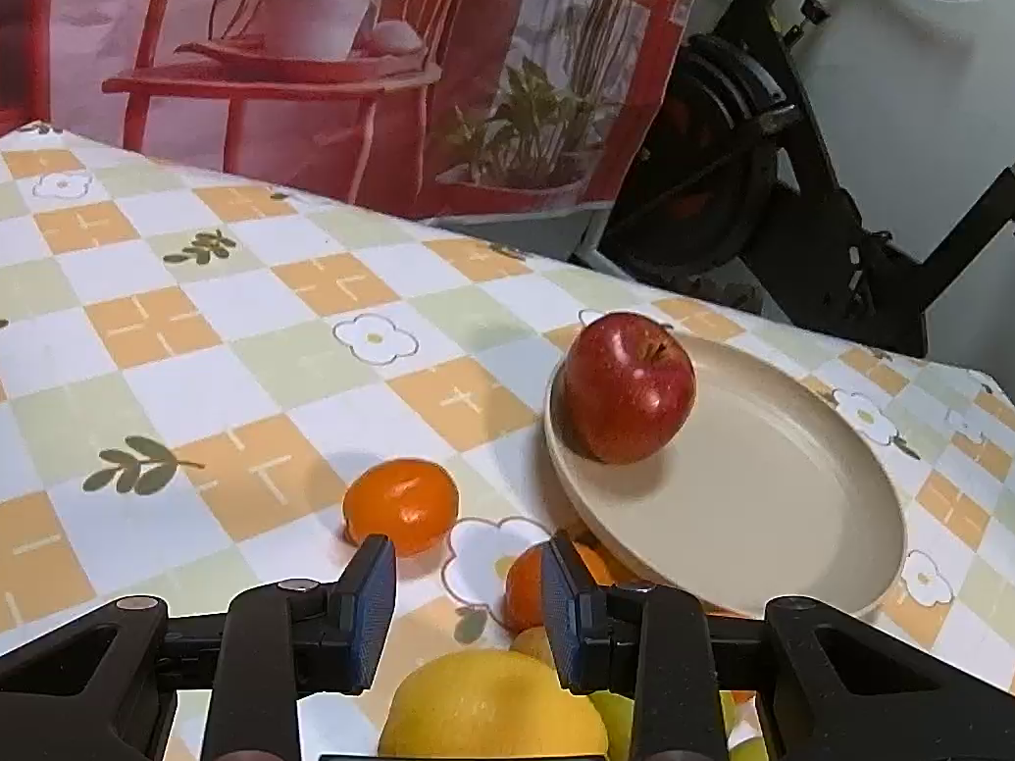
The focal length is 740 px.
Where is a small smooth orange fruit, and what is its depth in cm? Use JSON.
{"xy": [405, 498], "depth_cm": 26.0}
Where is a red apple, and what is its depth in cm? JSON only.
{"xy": [628, 387], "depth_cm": 30.6}
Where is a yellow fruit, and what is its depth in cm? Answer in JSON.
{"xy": [481, 702], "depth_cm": 17.8}
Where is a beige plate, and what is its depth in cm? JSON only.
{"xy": [764, 498], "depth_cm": 34.5}
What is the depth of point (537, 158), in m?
1.19
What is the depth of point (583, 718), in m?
0.19
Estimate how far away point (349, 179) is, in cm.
97.6
